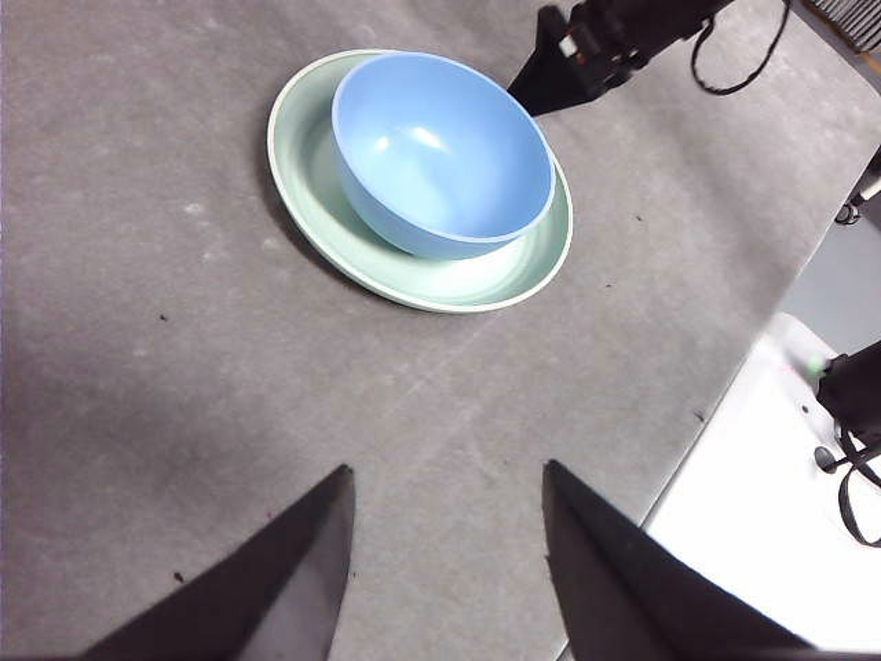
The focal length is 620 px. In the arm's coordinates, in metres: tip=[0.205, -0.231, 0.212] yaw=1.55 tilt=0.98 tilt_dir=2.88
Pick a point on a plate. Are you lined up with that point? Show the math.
Plate: at (296, 179)
Spot straight below the gripper: (312, 626)
Error right in the picture: about -0.040 m
Error up in the picture: about 0.229 m
Picture right, in the arm's axes = (cos(yaw), sin(yaw)) = (cos(1.55), sin(1.55)) = (0.021, 1.000)
Picture up, in the arm's axes = (-sin(yaw), cos(yaw)) = (-1.000, 0.021)
Move = error right * picture right + error up * picture up = -0.040 * (0.021, 1.000) + 0.229 * (-1.000, 0.021) = (-0.230, -0.035) m
Goal = tip + move = (0.205, -0.231) + (-0.230, -0.035) = (-0.025, -0.266) m
Length of the move = sqrt((-0.230)^2 + (-0.035)^2) = 0.233 m
Lined up (within 0.02 m)? 0.233 >= 0.02, so no
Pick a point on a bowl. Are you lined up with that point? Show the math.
Bowl: at (441, 152)
Spot straight below the gripper: (312, 626)
Error right in the picture: about 0.051 m
Error up in the picture: about 0.295 m
Picture right, in the arm's axes = (cos(yaw), sin(yaw)) = (cos(1.55), sin(1.55)) = (0.021, 1.000)
Picture up, in the arm's axes = (-sin(yaw), cos(yaw)) = (-1.000, 0.021)
Move = error right * picture right + error up * picture up = 0.051 * (0.021, 1.000) + 0.295 * (-1.000, 0.021) = (-0.294, 0.057) m
Goal = tip + move = (0.205, -0.231) + (-0.294, 0.057) = (-0.089, -0.174) m
Length of the move = sqrt((-0.294)^2 + 0.057^2) = 0.299 m
Lined up (within 0.02 m)? 0.299 >= 0.02, so no
